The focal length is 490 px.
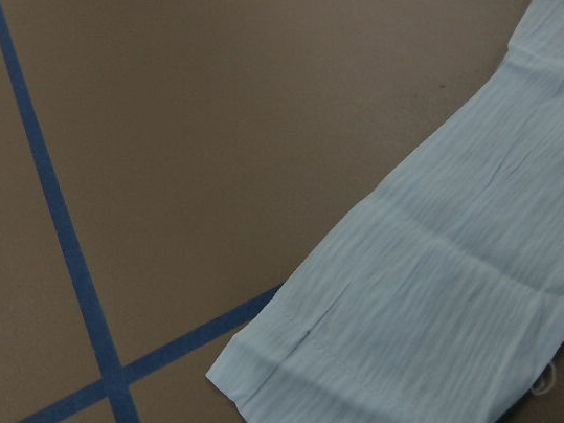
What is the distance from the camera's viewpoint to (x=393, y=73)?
339 mm

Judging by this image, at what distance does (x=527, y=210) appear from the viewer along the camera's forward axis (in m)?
0.26

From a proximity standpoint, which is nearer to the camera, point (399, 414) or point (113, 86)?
point (399, 414)

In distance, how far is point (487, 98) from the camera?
315mm

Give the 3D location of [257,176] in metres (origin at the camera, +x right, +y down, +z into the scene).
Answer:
(-0.015, -0.021, 0.298)

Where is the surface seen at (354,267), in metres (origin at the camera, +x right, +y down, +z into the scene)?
(0.038, 0.029, 0.253)

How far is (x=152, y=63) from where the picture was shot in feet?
1.23

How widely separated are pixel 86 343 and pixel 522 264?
224 millimetres

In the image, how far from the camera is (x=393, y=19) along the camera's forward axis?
376mm

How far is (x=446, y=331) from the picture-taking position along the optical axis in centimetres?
22.7

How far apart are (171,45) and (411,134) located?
0.665 feet

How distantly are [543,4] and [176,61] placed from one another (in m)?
0.28

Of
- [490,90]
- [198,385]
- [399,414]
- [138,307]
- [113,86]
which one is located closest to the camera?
[399,414]

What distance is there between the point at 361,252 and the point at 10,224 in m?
0.21

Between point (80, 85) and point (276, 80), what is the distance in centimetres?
14.7

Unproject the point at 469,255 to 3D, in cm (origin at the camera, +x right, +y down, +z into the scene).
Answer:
(9.7, 2.3, 24.9)

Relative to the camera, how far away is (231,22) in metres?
0.39

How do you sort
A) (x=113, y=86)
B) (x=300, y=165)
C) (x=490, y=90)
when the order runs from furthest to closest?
(x=113, y=86)
(x=490, y=90)
(x=300, y=165)

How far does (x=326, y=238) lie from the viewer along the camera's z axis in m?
0.27

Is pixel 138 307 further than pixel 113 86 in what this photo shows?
No

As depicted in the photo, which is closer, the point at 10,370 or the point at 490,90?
the point at 10,370

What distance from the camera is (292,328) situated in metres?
0.24

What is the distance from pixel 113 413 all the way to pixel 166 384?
26 millimetres
